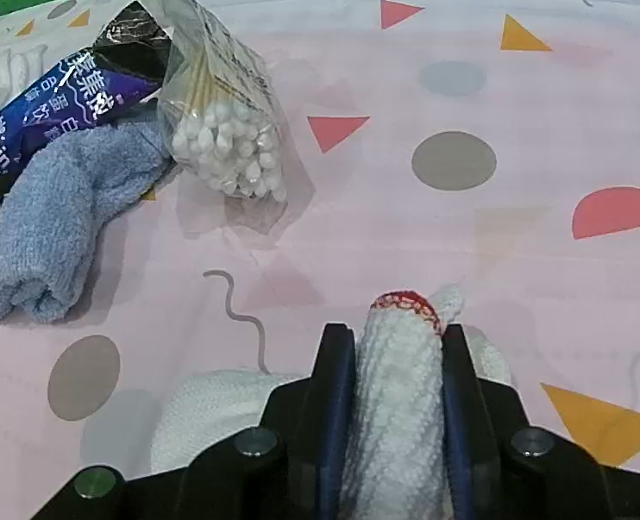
Range to the spot at pixel [119, 146]?
19.8 centimetres
Depth check: which is nearer the camera, the spot at pixel [515, 518] or the spot at pixel [354, 285]?
the spot at pixel [515, 518]
Looking at this photo, what's the depth of the spot at pixel [462, 278]?
15.6 centimetres
How much distance separates the camera from the spot at pixel [587, 320]?
13.7 centimetres
From this vantage point, how far off is the spot at pixel [398, 491]?
8.7 centimetres
In this picture, how far from the camera is the spot at pixel [631, 261]?
14.4 centimetres
